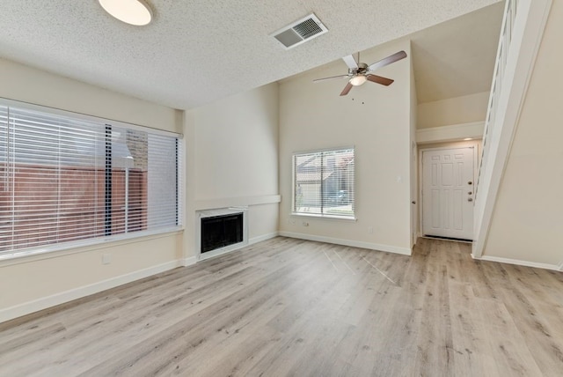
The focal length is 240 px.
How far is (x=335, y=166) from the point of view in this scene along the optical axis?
5.12 meters

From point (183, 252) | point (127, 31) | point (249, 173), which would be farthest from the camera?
point (249, 173)

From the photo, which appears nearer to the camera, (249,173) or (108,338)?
(108,338)

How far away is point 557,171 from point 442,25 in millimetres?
2701

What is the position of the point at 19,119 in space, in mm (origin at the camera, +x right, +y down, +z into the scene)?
(-2536, -669, 2309)

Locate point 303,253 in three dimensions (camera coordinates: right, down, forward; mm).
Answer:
(399, 1198, 4414)

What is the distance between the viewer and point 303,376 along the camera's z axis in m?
1.57

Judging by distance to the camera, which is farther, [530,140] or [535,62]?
[530,140]

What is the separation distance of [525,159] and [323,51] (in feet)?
8.21

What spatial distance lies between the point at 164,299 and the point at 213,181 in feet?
6.89

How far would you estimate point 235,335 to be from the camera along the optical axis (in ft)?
6.58

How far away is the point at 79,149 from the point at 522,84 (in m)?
4.46

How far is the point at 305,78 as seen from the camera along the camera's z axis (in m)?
5.51

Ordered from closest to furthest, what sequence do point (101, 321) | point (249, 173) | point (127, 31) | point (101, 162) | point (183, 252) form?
1. point (127, 31)
2. point (101, 321)
3. point (101, 162)
4. point (183, 252)
5. point (249, 173)

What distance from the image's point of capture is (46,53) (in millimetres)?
2076

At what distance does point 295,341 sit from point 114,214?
2.60 metres

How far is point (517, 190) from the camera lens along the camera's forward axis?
9.48 feet

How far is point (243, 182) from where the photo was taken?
16.0ft

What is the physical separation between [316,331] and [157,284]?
2.12 m

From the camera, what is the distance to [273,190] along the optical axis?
18.8 ft

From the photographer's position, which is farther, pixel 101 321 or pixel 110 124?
pixel 110 124

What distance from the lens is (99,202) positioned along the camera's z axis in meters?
2.85

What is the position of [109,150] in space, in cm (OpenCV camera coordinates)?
(-211, -47, 293)
